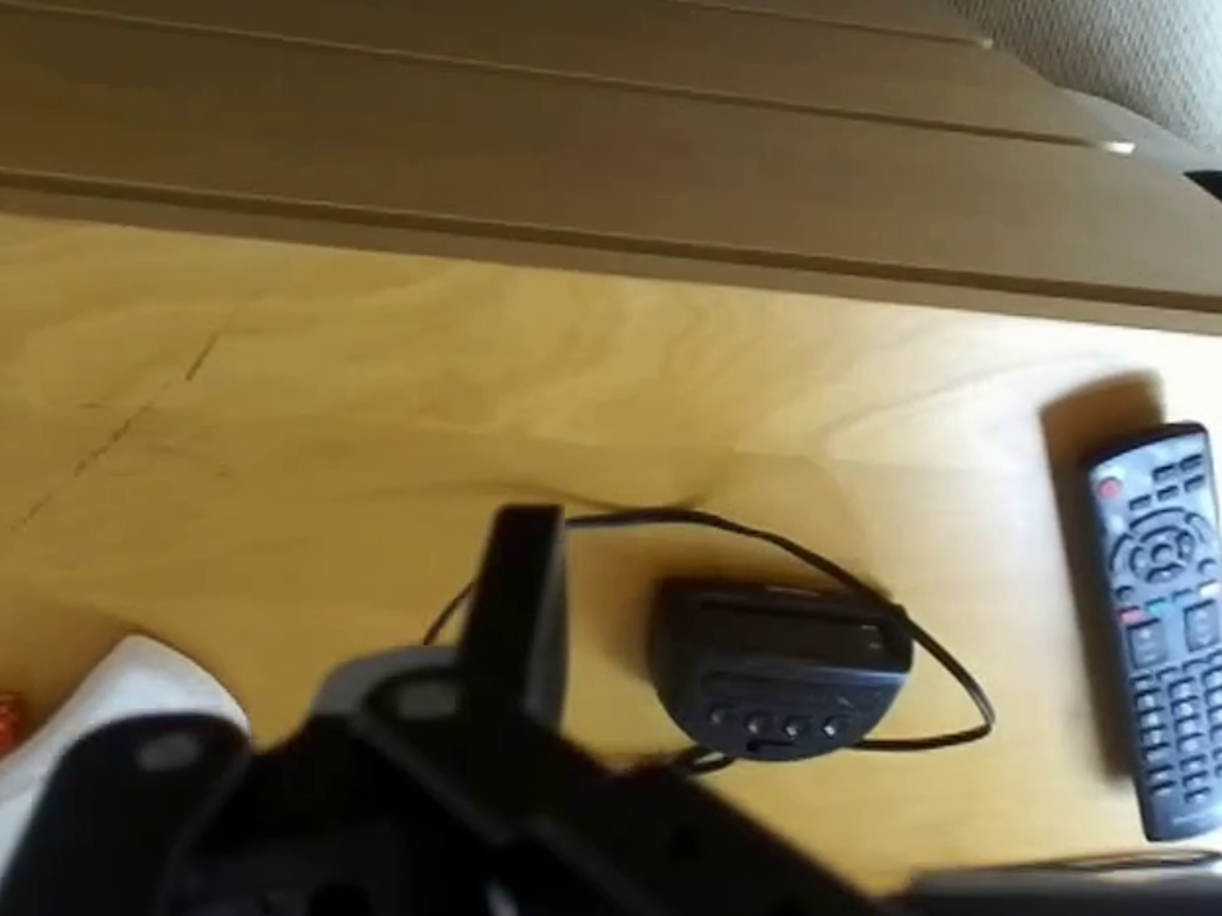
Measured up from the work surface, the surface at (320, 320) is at 0 centimetres.
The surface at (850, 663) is 4 centimetres above the work surface.
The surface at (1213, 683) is 2 centimetres above the work surface.
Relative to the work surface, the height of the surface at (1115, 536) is 2 centimetres.
